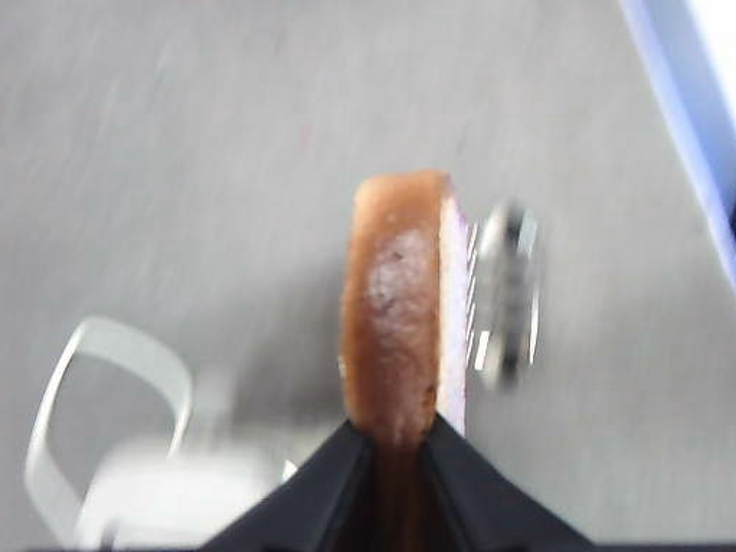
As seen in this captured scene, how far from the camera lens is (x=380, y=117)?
0.484 metres

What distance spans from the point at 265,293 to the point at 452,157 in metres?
0.181

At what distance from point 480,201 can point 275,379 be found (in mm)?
209

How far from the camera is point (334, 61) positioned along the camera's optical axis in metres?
0.507

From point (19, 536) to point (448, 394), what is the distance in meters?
0.644

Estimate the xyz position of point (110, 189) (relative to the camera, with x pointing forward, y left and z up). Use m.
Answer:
(0.605, 0.232, 0.078)

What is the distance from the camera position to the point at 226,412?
52.9 cm

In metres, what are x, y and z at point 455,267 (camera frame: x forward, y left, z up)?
(0.148, -0.020, 0.002)

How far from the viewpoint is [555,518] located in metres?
0.082

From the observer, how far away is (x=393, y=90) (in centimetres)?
48.1

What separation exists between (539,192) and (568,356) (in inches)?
4.24

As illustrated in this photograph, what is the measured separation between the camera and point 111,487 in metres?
0.332

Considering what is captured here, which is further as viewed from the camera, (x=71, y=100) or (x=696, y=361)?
(x=71, y=100)

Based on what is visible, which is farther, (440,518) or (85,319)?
(85,319)

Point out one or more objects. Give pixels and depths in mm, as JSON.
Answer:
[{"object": "grey worktop", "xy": [213, 130], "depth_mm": 555}]

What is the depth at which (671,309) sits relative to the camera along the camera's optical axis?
380mm

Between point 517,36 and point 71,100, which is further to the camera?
point 71,100

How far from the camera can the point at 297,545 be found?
0.256ft
